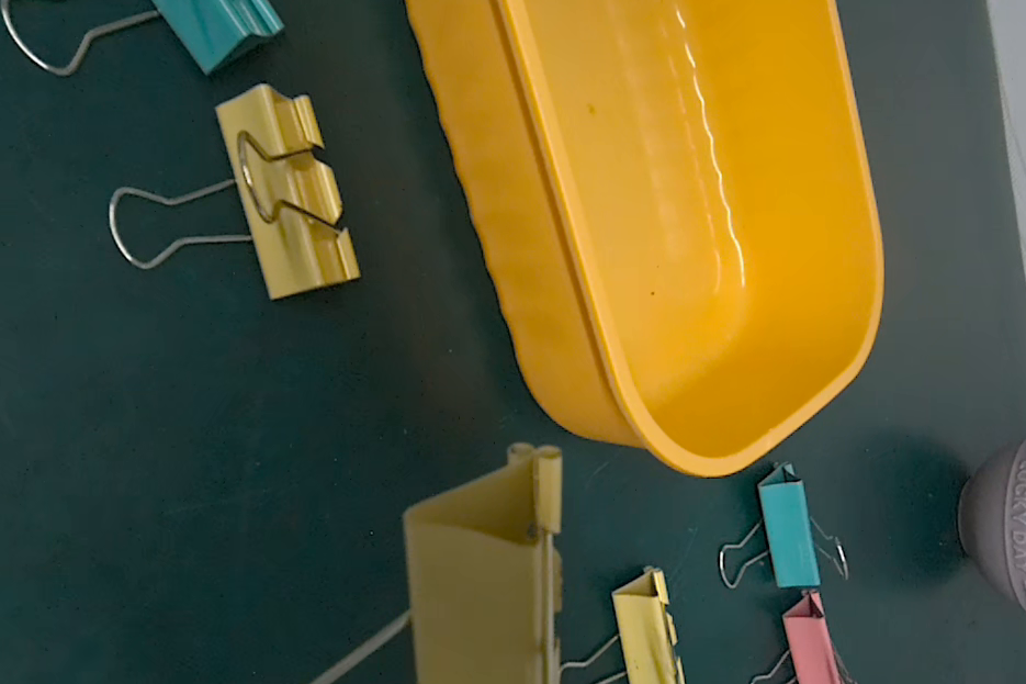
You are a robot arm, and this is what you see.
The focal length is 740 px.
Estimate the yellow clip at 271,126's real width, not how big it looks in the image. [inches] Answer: About 1.1in
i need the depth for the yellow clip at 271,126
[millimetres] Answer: About 201mm
